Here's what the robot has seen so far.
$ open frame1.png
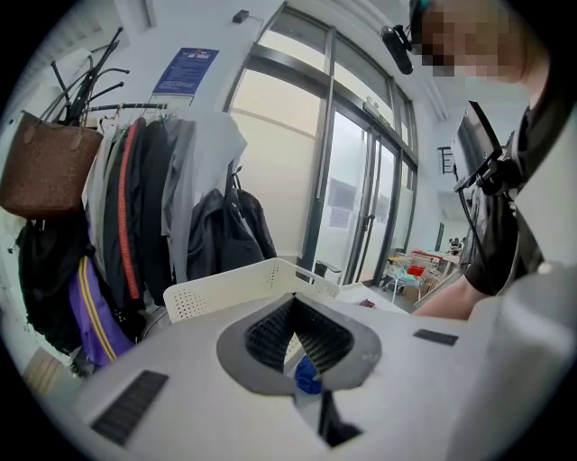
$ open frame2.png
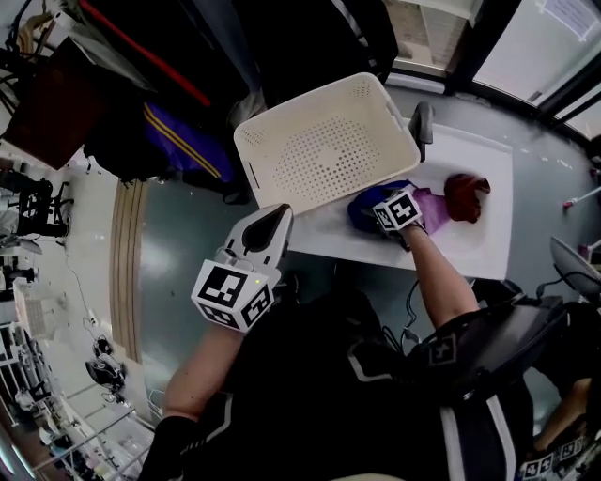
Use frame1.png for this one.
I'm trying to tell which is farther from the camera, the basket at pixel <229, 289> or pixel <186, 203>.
Pixel <186, 203> is more distant.
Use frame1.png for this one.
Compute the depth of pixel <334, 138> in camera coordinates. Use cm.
It's roughly 129.7 centimeters from the lens.
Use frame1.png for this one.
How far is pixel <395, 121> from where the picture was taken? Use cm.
174.7 centimeters, roughly.
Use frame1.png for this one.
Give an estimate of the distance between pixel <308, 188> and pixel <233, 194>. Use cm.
They're about 91.0 centimeters apart.
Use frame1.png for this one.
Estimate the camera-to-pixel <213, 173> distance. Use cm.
About 53.7 centimeters from the camera.
